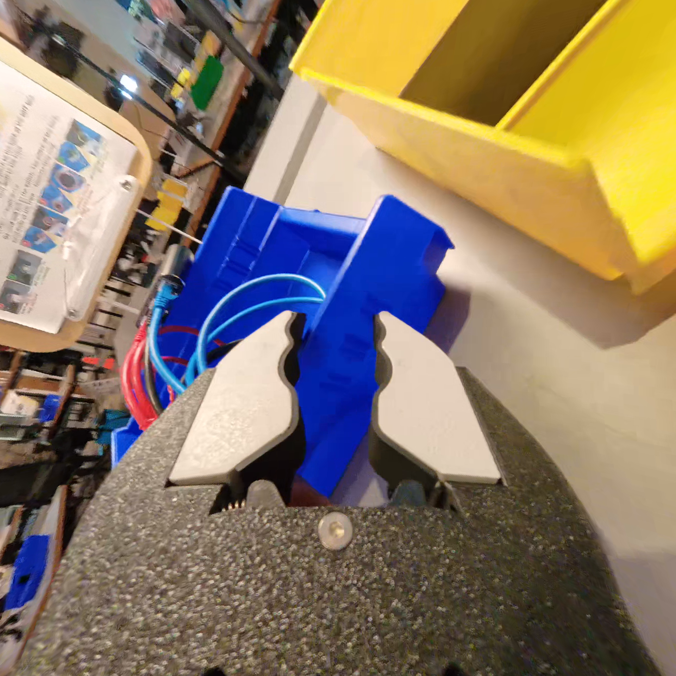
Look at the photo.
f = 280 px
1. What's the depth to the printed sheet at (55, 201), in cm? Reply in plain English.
The depth of the printed sheet at (55, 201) is 36.2 centimetres.
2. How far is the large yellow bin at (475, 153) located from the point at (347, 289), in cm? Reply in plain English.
The large yellow bin at (475, 153) and the point at (347, 289) sit about 7.6 centimetres from each other.
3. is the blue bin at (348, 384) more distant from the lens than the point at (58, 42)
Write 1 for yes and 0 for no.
0
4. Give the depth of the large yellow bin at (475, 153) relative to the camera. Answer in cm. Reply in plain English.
The z-distance from the camera to the large yellow bin at (475, 153) is 11.6 centimetres.
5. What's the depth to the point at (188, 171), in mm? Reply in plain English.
The point at (188, 171) appears at a camera distance of 1699 millimetres.
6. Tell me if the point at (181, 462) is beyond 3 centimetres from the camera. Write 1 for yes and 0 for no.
1
